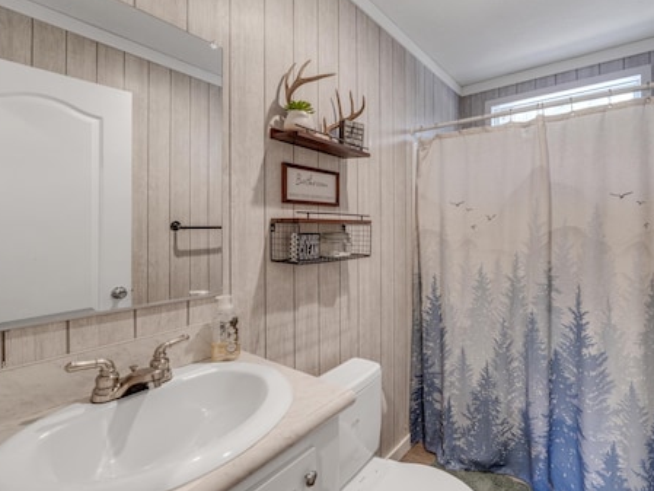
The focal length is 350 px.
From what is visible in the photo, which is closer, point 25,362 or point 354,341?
point 25,362

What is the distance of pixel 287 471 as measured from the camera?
29.6 inches

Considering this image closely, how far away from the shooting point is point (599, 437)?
142 cm

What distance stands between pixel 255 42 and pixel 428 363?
1790 mm

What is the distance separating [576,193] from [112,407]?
1846mm

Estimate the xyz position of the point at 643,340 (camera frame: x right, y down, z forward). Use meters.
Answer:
(1.34, 0.40, 1.31)

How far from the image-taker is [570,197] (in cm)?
150

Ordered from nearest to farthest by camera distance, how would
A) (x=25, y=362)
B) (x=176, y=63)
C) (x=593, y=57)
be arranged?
(x=25, y=362) → (x=176, y=63) → (x=593, y=57)

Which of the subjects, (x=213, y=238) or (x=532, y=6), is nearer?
(x=213, y=238)

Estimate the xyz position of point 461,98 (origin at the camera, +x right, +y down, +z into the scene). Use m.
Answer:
(1.06, -1.14, 2.61)

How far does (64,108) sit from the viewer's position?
929 millimetres

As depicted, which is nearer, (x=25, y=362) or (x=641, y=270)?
(x=25, y=362)

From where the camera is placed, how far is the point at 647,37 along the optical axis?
1.78 metres

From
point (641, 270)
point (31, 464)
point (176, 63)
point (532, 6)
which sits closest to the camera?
point (31, 464)

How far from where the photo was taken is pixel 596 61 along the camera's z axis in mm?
1976

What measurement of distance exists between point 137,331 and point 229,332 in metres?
0.24

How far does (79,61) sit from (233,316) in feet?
2.51

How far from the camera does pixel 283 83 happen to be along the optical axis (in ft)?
4.47

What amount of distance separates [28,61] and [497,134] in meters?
1.77

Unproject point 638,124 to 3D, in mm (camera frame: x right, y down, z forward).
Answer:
(1327, -514, 1320)

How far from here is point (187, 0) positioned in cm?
111

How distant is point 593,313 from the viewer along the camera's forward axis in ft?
4.73

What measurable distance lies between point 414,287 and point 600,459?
47.0 inches
